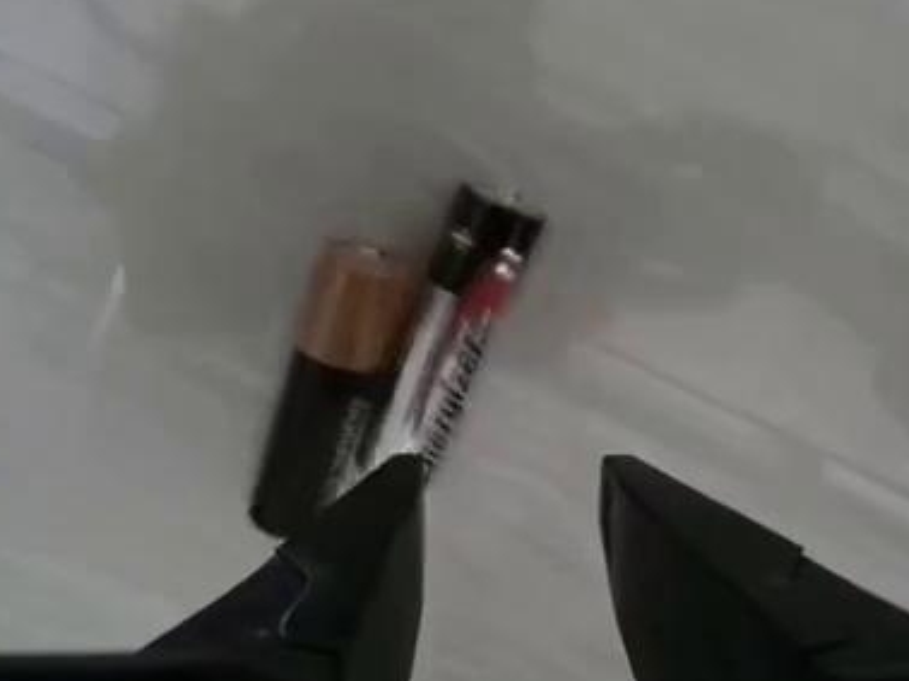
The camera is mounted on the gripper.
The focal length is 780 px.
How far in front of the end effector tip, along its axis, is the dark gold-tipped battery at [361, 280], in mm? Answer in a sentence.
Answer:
Counting only the direction the gripper points, the dark gold-tipped battery at [361, 280] is ahead of the jaw tips by 18 millimeters.
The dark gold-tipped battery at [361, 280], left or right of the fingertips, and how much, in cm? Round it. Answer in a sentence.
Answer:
Taken left-right from the claw, the dark gold-tipped battery at [361, 280] is located 2 centimeters left.
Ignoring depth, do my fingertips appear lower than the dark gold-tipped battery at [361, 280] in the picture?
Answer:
Yes.
